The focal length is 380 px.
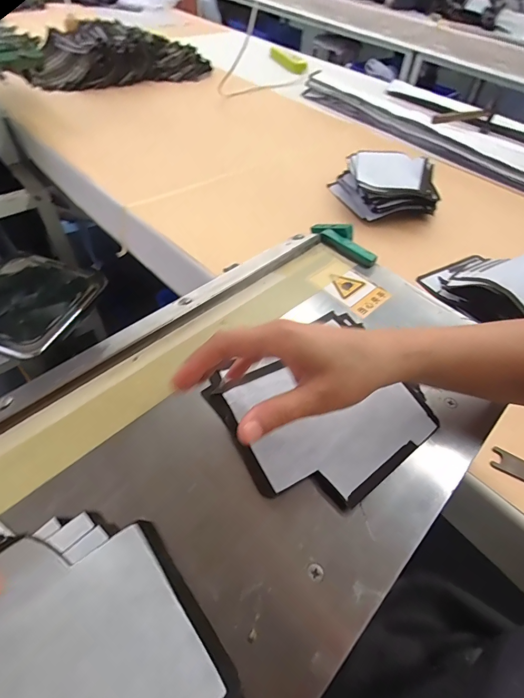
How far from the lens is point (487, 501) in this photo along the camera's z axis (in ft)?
1.39

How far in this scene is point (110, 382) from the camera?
1.123ft

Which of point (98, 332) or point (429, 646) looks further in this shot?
point (98, 332)

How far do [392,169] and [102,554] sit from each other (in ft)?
2.76

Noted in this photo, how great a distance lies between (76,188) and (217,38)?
0.91 metres

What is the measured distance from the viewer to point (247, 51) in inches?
63.83

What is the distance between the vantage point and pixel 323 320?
40.4cm

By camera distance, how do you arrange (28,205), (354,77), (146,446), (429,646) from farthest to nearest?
1. (354,77)
2. (28,205)
3. (429,646)
4. (146,446)

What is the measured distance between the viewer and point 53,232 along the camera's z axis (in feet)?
3.59

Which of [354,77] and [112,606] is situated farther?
[354,77]

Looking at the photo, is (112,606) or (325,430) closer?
(112,606)

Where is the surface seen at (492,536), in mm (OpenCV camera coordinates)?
(272, 219, 436)

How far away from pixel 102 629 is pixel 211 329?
9.64 inches

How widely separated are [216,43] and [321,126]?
0.49m

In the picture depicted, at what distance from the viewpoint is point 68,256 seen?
1.16 m

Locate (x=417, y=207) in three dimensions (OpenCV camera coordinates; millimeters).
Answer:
(328, -299, 777)

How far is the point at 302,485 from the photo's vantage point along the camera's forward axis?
0.956 feet

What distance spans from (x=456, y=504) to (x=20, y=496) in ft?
1.50

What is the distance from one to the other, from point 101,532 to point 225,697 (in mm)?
123

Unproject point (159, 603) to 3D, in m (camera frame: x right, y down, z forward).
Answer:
(-0.060, 0.150, 0.227)

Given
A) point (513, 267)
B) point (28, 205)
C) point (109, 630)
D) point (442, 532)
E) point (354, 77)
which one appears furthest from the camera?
point (354, 77)

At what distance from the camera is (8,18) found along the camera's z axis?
167.0cm

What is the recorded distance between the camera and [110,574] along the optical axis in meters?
0.22
